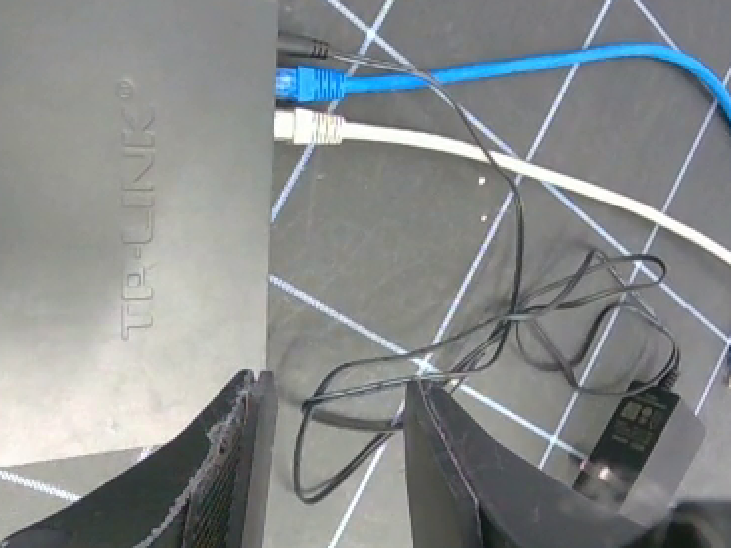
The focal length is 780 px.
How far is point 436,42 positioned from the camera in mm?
342

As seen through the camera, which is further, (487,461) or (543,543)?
(487,461)

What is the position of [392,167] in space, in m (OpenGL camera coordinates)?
(0.011, 0.046, -0.340)

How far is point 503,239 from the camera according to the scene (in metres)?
0.381

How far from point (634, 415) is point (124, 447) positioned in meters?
0.283

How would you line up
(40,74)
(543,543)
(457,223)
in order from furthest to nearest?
(457,223)
(40,74)
(543,543)

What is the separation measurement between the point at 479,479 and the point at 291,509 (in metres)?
0.264

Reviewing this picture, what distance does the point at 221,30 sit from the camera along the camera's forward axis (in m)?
0.266

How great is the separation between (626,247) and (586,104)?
84mm

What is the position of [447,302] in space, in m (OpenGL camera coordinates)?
(0.039, -0.014, -0.368)

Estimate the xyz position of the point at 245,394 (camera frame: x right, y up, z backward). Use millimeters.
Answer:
(-21, -21, -133)

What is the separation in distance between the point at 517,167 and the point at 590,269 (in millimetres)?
80

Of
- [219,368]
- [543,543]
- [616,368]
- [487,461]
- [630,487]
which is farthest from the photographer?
[616,368]

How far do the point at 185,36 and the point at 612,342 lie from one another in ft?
0.944

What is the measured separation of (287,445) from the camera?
1.096ft

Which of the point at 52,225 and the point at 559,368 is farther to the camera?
the point at 559,368

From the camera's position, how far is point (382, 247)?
0.344 m

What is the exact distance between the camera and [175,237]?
26.8 centimetres

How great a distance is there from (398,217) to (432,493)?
0.821 feet

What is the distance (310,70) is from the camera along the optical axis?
297 millimetres

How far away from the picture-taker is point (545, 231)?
1.293 ft

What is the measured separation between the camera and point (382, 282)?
0.347 metres

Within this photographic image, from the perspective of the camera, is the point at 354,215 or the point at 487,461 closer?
the point at 487,461
